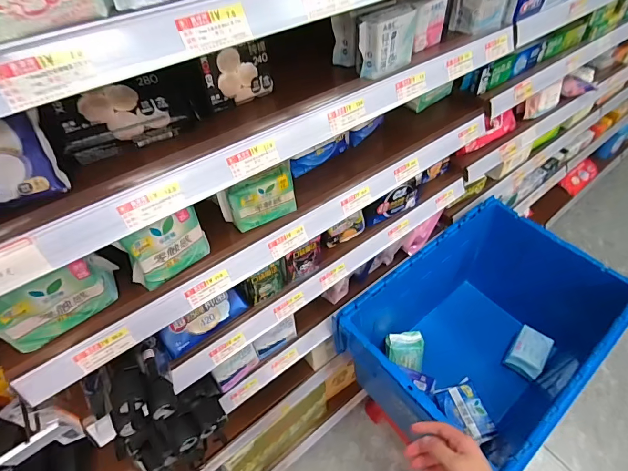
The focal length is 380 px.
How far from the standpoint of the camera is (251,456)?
1085 millimetres

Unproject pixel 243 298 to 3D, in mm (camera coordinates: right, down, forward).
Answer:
(-124, 112, 684)

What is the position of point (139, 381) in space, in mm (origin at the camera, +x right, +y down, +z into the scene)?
(-247, 207, 554)

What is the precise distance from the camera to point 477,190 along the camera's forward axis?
42.18 inches

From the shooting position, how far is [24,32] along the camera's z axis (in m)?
0.271

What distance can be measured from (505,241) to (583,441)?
85.9 centimetres

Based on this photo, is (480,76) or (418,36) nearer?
(418,36)

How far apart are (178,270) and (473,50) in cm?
58.4

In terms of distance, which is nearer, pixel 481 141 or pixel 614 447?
pixel 481 141

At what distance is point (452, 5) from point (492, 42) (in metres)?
0.093

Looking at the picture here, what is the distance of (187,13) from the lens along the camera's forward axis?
0.322m

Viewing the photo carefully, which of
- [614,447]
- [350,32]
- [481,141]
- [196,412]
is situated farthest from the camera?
[614,447]

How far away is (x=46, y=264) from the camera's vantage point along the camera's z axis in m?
0.367

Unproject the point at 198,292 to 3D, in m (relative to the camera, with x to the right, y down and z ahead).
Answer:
(-0.161, 0.080, 0.539)

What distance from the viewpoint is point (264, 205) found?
1.873 ft

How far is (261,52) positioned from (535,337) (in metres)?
1.037

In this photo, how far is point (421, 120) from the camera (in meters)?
0.809

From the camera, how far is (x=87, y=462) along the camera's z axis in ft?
2.670

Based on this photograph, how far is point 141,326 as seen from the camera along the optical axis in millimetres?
509

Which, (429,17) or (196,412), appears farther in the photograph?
(196,412)

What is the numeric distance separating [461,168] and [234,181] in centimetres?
67.0

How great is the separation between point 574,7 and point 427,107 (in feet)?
1.212

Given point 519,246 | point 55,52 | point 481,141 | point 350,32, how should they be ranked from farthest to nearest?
point 519,246
point 481,141
point 350,32
point 55,52
